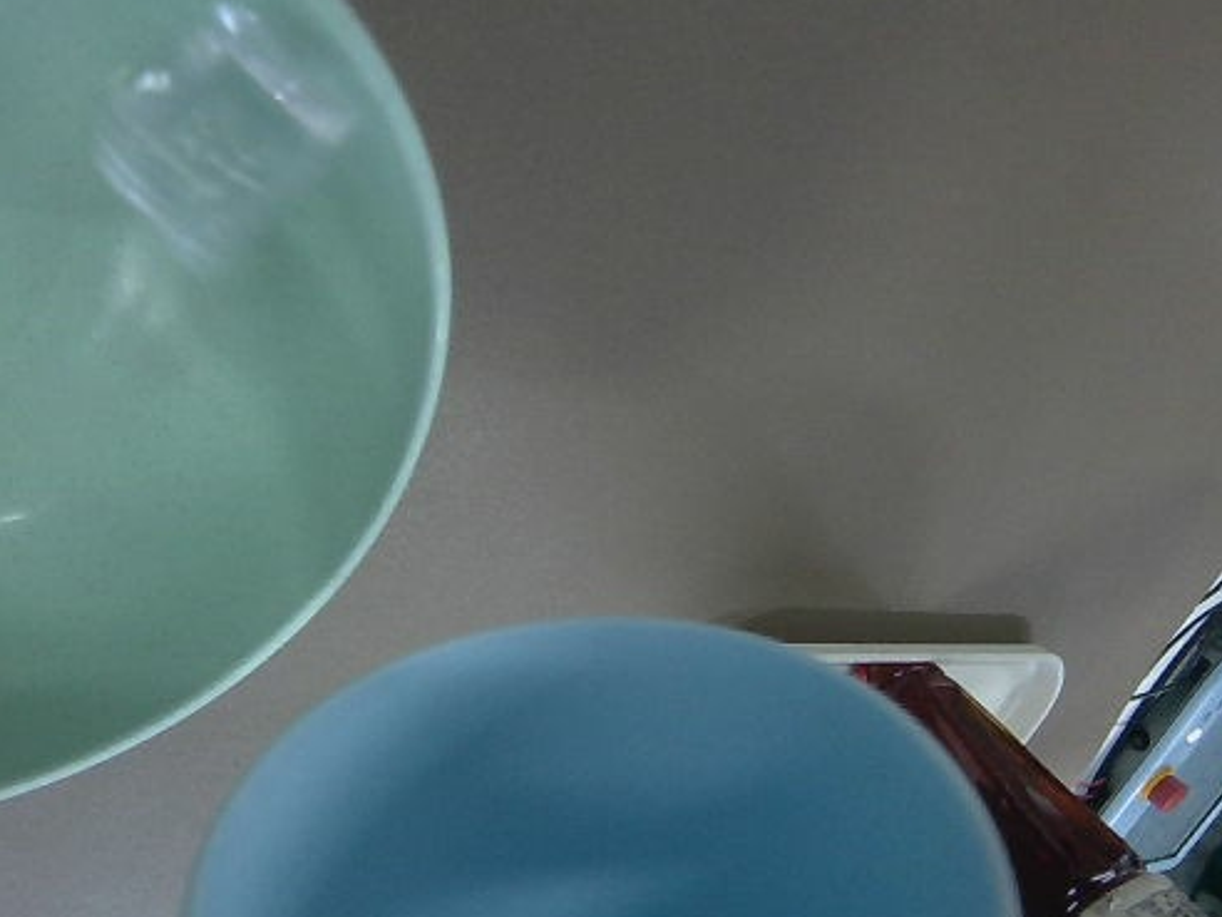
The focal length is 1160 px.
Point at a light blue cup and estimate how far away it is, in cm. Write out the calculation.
Position in the image: (622, 836)
Opposite edges: (212, 837), (994, 837)
Span in pixels = 994 - 212 = 782 px
Actual span ~ 11.4 cm
Depth = focal length * actual span / span in pixels = 1160 * 11.4 / 782 = 16.9 cm
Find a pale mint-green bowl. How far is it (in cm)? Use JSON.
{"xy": [80, 252], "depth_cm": 18.4}
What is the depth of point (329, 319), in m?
0.18
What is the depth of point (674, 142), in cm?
23.4
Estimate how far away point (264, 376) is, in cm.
18.5
